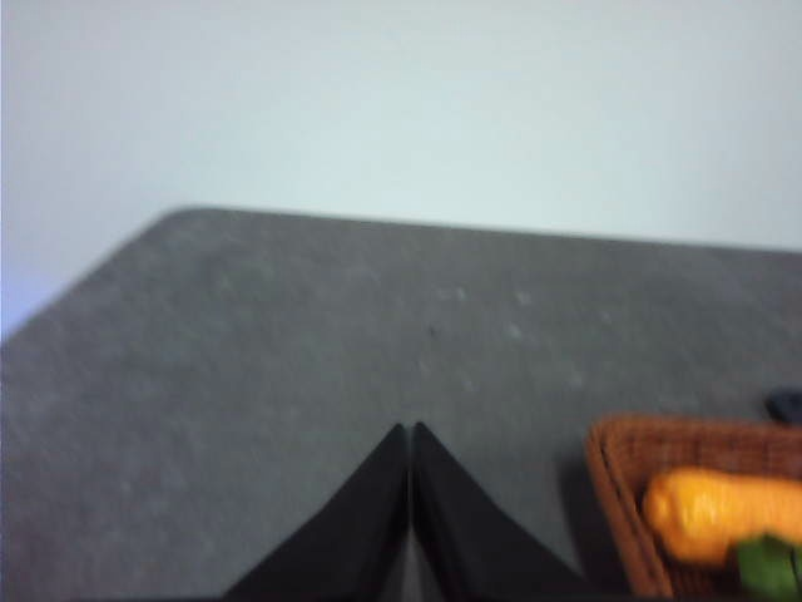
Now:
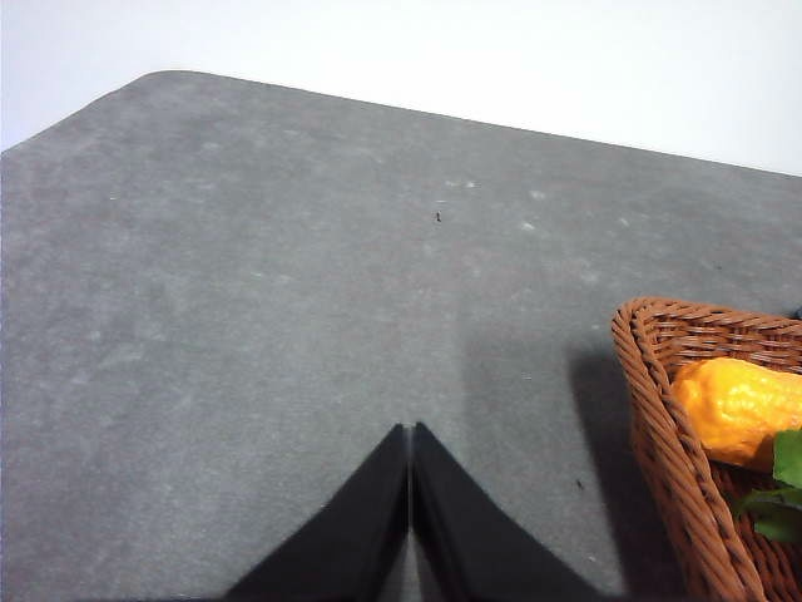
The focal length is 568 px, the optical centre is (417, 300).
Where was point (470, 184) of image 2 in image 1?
[460, 294]
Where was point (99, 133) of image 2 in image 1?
[123, 281]
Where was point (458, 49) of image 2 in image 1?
[440, 168]
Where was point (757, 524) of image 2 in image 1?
out of view
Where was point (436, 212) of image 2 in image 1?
[430, 327]
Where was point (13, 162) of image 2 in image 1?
[47, 320]
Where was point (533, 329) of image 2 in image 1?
[523, 439]
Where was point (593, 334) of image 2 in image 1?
[580, 439]
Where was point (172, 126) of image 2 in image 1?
[187, 266]
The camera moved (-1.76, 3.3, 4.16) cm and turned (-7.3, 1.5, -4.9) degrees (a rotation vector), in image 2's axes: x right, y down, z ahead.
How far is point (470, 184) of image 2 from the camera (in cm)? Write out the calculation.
Same point in image 1: (460, 294)
Lens distortion: small
Without the rotation = (460, 294) rotated by (7.3, -1.5, 4.9) degrees = (449, 224)
Disparity in y = 224 - 184 = 40 px
Pixels from centre = 224 - 300 = -76 px
Depth = (focal length * move down - pixels from centre * move ahead) / disparity = (568 * 3.3 - (-76) * 4.16) / 40 = (1874.4 - (-316.16)) / 40 = 2190.56 / 40 = 54.8 cm
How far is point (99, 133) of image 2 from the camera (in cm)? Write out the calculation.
Same point in image 1: (123, 281)
Lens distortion: small
Without the rotation = (123, 281) rotated by (7.3, -1.5, 4.9) degrees = (105, 180)
Disparity in y = 180 - 133 = 47 px
Pixels from centre = 180 - 300 = -120 px
Depth = (focal length * move down - pixels from centre * move ahead) / disparity = (568 * 3.3 - (-120) * 4.16) / 47 = (1874.4 - (-499.2)) / 47 = 2373.6 / 47 = 50.5 cm
